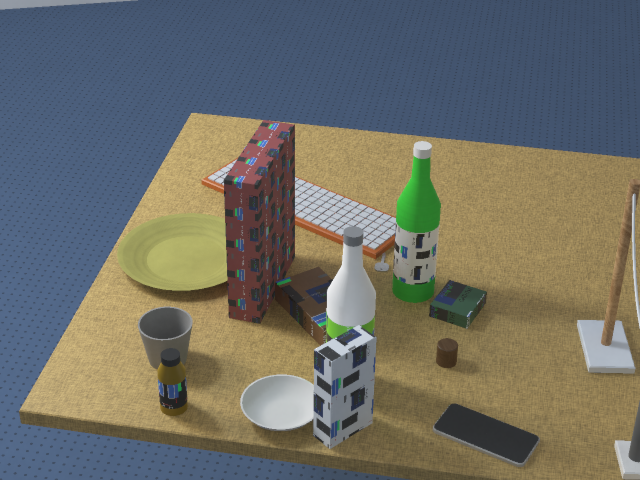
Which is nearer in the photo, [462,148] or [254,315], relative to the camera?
[254,315]

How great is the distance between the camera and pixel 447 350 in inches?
80.60

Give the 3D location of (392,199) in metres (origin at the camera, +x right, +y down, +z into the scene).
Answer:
(0.146, -0.082, 2.502)

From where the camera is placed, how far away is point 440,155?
264.9 centimetres

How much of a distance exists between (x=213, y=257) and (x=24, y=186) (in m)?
1.84

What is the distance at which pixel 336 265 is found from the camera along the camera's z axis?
2.31 meters

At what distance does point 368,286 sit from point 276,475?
1148 millimetres

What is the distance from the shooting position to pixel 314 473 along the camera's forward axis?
9.637ft

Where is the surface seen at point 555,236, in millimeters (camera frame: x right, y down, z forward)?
(455, -7, 2398)

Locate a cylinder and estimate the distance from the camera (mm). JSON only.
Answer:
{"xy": [447, 353], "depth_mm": 2049}

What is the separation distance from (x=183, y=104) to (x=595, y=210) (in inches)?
89.57

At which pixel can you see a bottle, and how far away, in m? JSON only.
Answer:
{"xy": [172, 383], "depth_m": 1.927}

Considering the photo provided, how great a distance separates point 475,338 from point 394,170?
569 mm

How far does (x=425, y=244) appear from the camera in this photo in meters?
2.15

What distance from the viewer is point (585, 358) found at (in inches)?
82.18

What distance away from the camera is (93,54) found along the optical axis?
15.692 ft

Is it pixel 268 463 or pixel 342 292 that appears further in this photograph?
pixel 268 463

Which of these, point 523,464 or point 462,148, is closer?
point 523,464

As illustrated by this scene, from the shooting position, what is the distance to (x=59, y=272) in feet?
11.80
